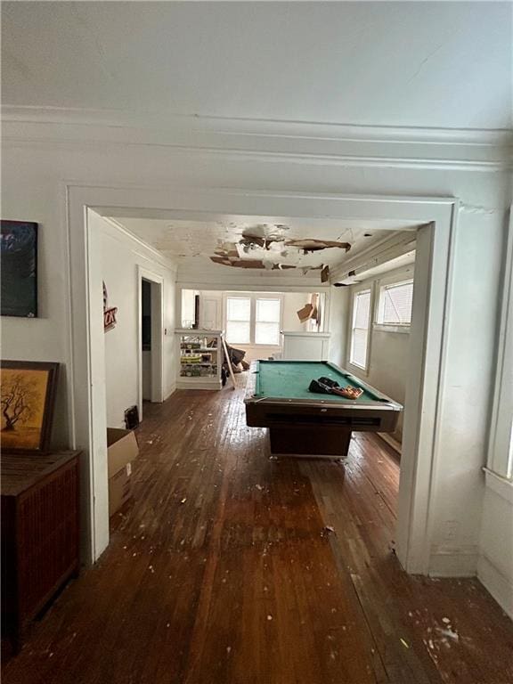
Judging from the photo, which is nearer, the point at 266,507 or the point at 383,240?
the point at 266,507

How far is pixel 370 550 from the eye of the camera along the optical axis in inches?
70.4

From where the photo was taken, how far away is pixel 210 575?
5.19ft

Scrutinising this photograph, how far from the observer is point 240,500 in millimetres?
2258

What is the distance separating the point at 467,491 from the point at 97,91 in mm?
2796

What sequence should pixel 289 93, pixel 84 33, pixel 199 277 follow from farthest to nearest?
pixel 199 277 → pixel 289 93 → pixel 84 33

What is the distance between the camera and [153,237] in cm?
367

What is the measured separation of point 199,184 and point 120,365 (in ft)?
8.25

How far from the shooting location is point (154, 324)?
4773mm

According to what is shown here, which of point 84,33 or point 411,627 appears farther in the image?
point 411,627

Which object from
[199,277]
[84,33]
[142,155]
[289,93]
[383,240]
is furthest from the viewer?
[199,277]

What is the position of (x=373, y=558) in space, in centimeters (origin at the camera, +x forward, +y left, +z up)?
(173, -71, -132)

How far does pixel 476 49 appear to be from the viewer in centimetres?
104

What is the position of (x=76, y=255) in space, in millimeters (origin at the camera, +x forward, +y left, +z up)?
(1496, 952, 458)

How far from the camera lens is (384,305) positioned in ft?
13.7

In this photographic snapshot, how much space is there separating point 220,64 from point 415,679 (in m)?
2.59

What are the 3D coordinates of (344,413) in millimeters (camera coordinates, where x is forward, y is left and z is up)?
(2258, -699, -571)

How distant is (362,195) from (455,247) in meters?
0.57

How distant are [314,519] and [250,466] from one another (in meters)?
0.88

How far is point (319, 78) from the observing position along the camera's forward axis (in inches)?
46.1

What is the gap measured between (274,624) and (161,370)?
13.1 feet

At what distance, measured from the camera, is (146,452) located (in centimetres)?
300

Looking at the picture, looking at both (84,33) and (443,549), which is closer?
(84,33)
